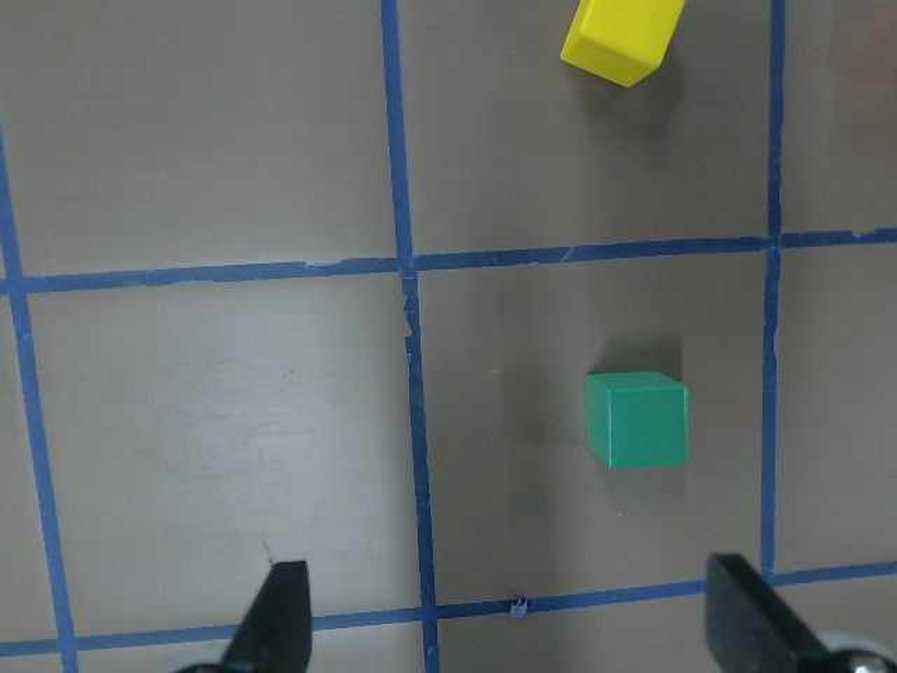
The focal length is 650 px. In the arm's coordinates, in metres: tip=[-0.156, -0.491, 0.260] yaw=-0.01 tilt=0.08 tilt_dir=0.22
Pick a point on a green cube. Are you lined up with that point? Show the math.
Green cube: at (637, 410)
Where the gripper would land: (441, 389)
Error right in the picture ~ 0.113 m
Error up in the picture ~ -0.009 m
Picture right, in the arm's axes = (cos(yaw), sin(yaw)) = (cos(-0.01), sin(-0.01)) = (1.000, -0.010)
Picture up, in the arm's axes = (-sin(yaw), cos(yaw)) = (0.010, 1.000)
Move = error right * picture right + error up * picture up = 0.113 * (1.000, -0.010) + (-0.009) * (0.010, 1.000) = (0.113, -0.010) m
Goal = tip + move = (-0.156, -0.491) + (0.113, -0.010) = (-0.043, -0.501) m
Length of the move = sqrt(0.113**2 + (-0.010)**2) = 0.113 m
Lined up (within 0.02 m)? 0.113 >= 0.02, so no
